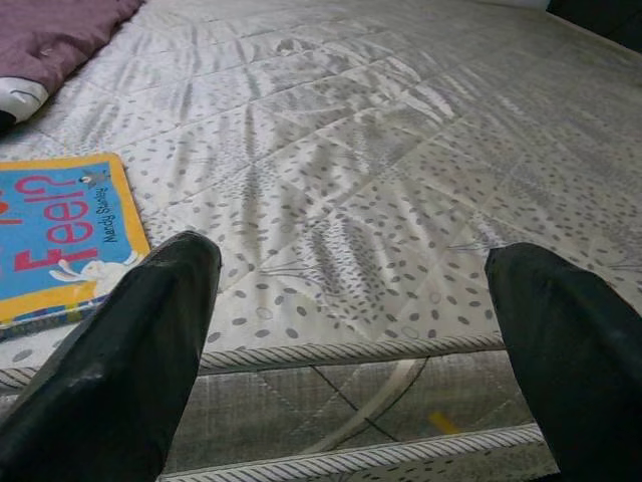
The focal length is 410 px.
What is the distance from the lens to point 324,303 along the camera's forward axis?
10.78 inches

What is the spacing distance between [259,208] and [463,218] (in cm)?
18.7

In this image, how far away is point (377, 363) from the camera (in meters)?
0.25

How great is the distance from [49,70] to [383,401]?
0.45 metres

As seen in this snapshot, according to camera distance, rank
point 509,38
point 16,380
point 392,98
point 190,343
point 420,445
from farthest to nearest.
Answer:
1. point 509,38
2. point 392,98
3. point 420,445
4. point 16,380
5. point 190,343

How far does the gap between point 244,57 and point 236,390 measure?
521 millimetres

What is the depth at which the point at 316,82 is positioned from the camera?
0.57 m

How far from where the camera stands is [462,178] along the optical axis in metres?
0.43

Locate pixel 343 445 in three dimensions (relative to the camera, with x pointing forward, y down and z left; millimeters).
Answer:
(259, 133, -14)

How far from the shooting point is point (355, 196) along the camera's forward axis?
0.38 metres

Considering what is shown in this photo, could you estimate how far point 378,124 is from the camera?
19.79 inches

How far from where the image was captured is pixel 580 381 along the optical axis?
0.07m

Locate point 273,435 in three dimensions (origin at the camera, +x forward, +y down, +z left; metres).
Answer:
(0.241, 0.118, 0.029)

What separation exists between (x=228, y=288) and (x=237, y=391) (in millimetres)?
69

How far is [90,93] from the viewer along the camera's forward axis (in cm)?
44.3

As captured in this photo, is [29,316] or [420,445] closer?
[29,316]

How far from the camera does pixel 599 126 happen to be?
0.64 meters

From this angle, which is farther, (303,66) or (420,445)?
(303,66)

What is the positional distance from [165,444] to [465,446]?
270 mm

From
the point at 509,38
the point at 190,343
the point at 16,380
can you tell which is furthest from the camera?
the point at 509,38

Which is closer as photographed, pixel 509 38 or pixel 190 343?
pixel 190 343

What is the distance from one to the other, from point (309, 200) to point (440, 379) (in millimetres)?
181

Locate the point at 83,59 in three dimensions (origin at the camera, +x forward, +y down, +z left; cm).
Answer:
(49.5, -21.5, 28.9)
